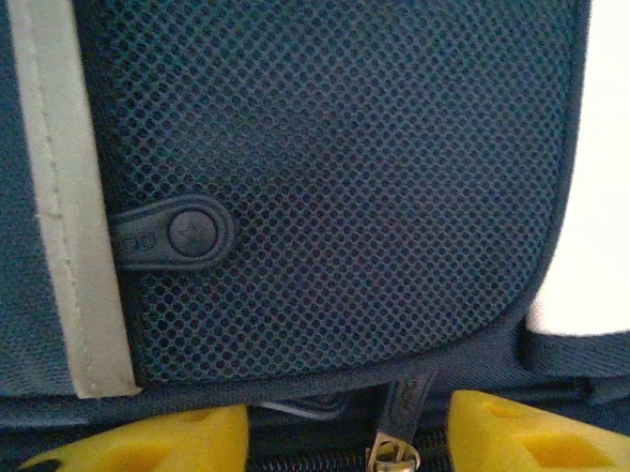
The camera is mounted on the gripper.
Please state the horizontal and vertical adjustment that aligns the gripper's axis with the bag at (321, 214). left by 0.2 inches, then up by 1.7 inches
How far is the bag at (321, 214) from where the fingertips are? 1.8 inches
